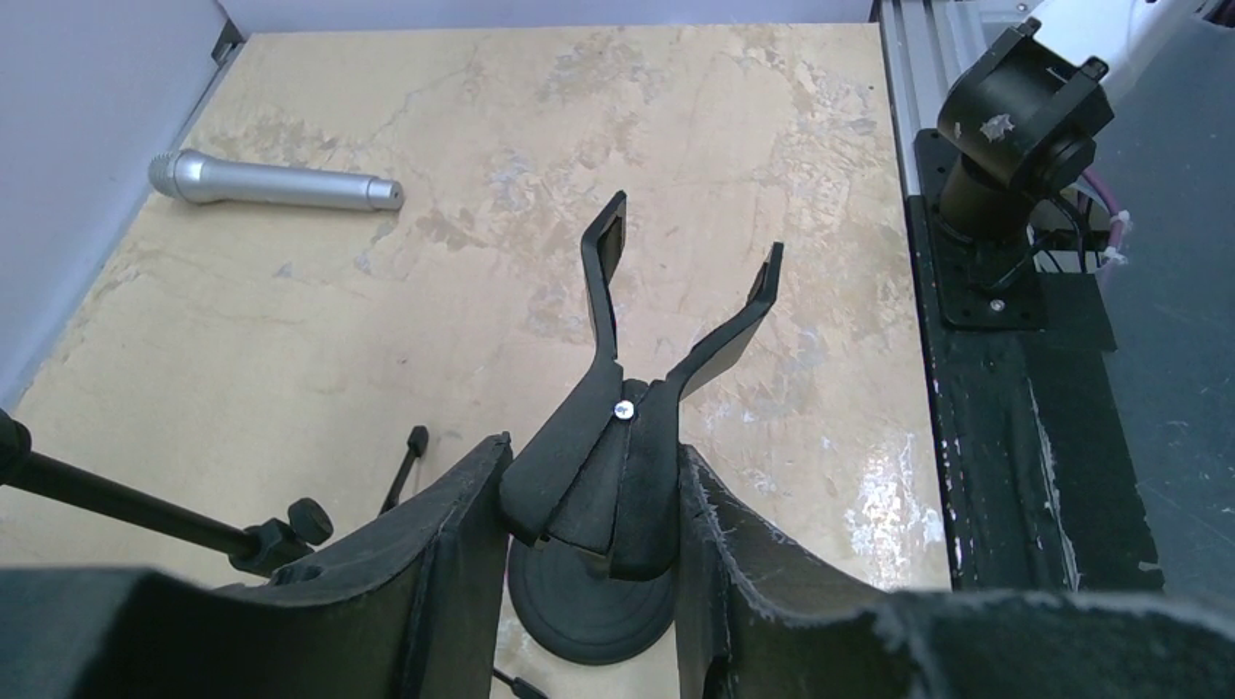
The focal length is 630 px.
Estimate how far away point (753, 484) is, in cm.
41.3
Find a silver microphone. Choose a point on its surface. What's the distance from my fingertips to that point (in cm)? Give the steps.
Where the fingertips would meet: pixel (593, 458), depth ≈ 14.8 cm
Silver microphone: pixel (194, 178), depth ≈ 55.7 cm
Ahead = object depth - fingertip depth = 55.7 - 14.8 = 40.9 cm
Right of the fingertips ≈ -38.2 cm
Down from the fingertips ≈ -18.3 cm
Distance = √(ahead² + right² + down²) = √(40.9² + (-38.2)² + (-18.3)²) = 58.9 cm
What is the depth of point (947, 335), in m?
0.448
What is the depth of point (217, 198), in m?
0.573
